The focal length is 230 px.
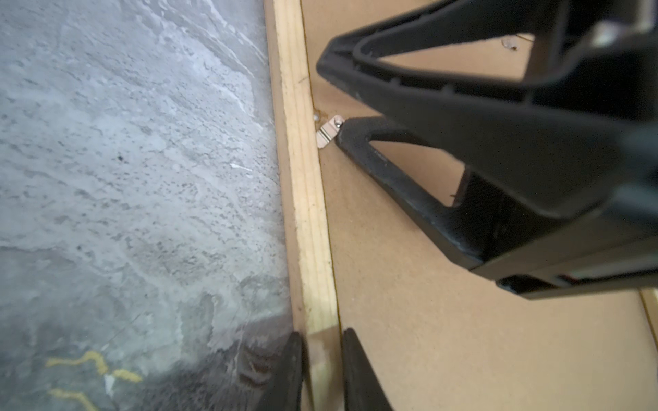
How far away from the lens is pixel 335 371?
8.7cm

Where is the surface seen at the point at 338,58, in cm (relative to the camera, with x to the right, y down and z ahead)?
(0.5, -4.9, 7.9)

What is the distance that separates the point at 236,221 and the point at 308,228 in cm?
3.5

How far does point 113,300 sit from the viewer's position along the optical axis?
3.35 inches

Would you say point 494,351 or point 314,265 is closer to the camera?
point 314,265

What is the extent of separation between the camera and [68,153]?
0.088m

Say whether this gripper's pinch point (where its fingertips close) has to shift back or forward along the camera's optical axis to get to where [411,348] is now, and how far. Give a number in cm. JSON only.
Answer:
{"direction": "forward", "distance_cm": 1.9}

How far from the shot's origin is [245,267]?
104 mm

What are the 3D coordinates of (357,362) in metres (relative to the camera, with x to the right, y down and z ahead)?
(0.011, 0.046, 0.075)

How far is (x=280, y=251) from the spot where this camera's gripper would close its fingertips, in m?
0.042

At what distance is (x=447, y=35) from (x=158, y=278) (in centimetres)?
13.0

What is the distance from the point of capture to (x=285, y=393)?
0.065 metres

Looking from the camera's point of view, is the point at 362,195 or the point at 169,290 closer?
the point at 169,290

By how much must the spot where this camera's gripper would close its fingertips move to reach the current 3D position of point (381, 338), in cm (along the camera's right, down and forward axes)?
(2.9, 0.5, 1.5)

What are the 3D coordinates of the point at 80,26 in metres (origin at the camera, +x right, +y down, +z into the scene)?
(-0.102, -0.074, 0.097)

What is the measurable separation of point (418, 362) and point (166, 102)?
0.165 meters

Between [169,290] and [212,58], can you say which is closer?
[169,290]

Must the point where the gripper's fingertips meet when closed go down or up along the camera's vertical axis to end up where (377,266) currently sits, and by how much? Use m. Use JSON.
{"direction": "up", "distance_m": 0.025}

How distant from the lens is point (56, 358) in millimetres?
77

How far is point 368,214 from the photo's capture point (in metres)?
0.118

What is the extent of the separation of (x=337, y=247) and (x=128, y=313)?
8.5cm

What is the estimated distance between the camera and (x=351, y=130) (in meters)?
0.115

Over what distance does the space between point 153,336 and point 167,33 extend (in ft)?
0.415

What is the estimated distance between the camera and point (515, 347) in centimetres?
13.5

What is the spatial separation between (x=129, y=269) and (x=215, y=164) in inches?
2.02
